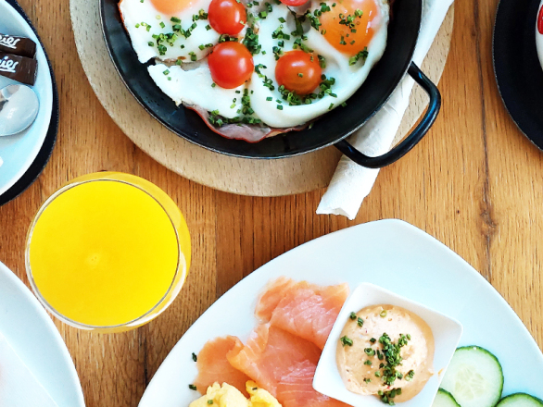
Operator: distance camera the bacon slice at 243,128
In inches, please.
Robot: About 18 in.
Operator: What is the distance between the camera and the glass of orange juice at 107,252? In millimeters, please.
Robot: About 440 mm.
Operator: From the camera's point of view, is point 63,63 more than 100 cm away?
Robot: Nope.
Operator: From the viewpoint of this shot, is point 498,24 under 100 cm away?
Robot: Yep.
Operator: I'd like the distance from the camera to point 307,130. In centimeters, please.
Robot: About 47 cm.
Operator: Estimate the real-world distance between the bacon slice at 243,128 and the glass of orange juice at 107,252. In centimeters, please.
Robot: About 10 cm.
